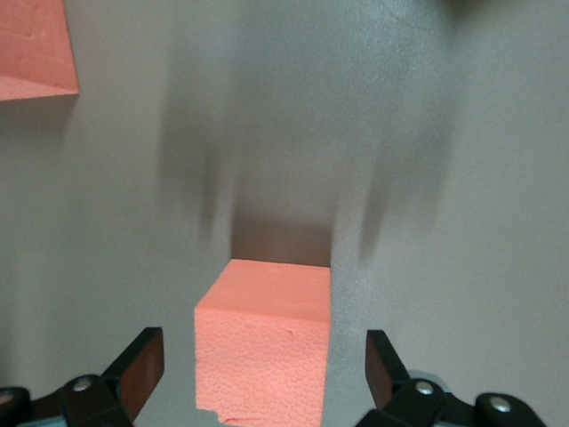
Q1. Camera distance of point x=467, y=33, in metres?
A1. 0.167 m

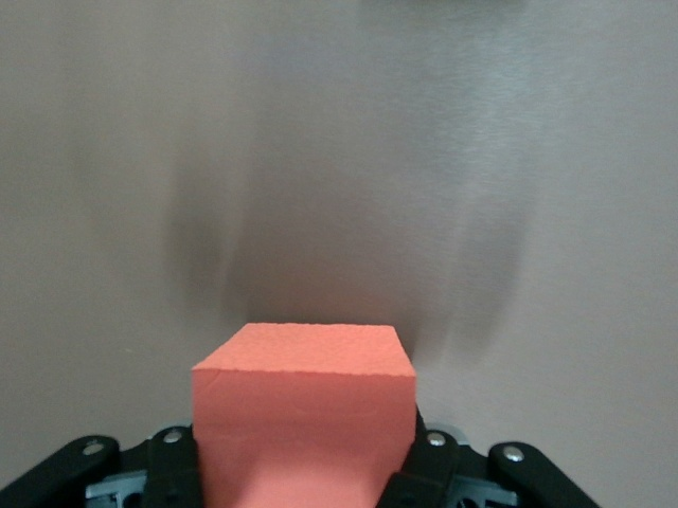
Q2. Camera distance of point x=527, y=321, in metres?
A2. 0.162 m

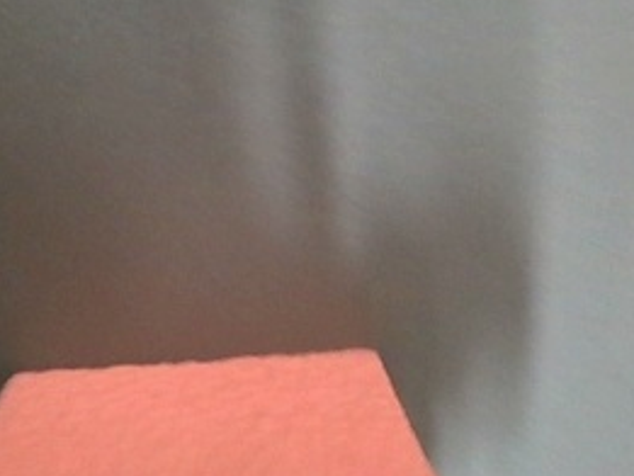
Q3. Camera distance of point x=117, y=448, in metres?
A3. 0.121 m

